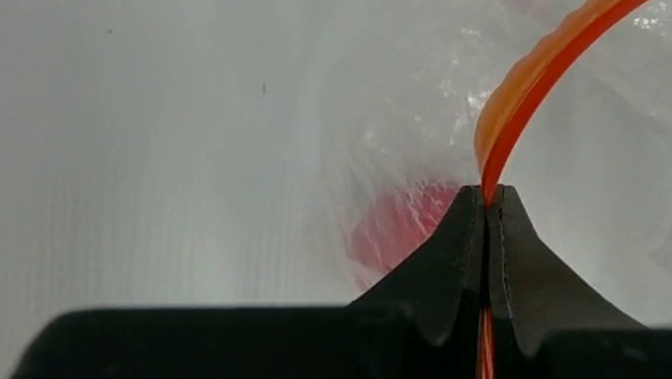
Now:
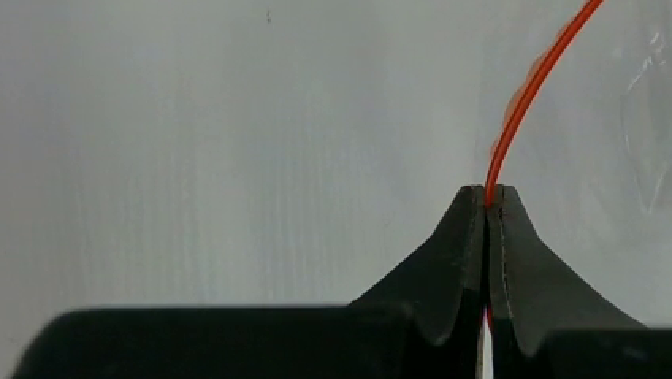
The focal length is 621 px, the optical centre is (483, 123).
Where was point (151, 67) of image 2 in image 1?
[161, 123]
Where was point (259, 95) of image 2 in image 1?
[249, 155]
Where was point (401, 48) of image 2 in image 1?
[374, 124]
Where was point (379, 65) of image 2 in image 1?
[354, 137]
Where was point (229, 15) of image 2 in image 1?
[232, 85]
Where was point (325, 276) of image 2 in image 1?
hidden
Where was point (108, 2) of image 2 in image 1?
[132, 66]
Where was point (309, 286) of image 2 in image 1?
hidden
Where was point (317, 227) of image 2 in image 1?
[287, 271]
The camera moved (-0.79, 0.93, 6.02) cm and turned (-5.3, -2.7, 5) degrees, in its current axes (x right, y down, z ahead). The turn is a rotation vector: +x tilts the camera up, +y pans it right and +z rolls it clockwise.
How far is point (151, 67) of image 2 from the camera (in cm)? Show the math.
Match in image 1: (161, 123)
Lens distortion: small
Without the rotation = (161, 123) rotated by (5.3, 2.7, -5) degrees = (195, 92)
Shift in x = 195 - 151 = 44 px
Pixels from centre = 195 - 483 = -288 px
Depth = (focal length * move right - pixels from centre * move ahead) / shift = (621 * (-0.79) - (-288) * 6.02) / 44 = (-490.59 - (-1733.76)) / 44 = 1243.17 / 44 = 28.3 cm
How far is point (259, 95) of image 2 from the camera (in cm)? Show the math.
Match in image 1: (249, 155)
Lens distortion: small
Without the rotation = (249, 155) rotated by (5.3, 2.7, -5) degrees = (283, 116)
Shift in x = 283 - 259 = 24 px
Pixels from centre = 283 - 483 = -200 px
Depth = (focal length * move right - pixels from centre * move ahead) / shift = (621 * (-0.79) - (-200) * 6.02) / 24 = (-490.59 - (-1204)) / 24 = 713.41 / 24 = 29.7 cm
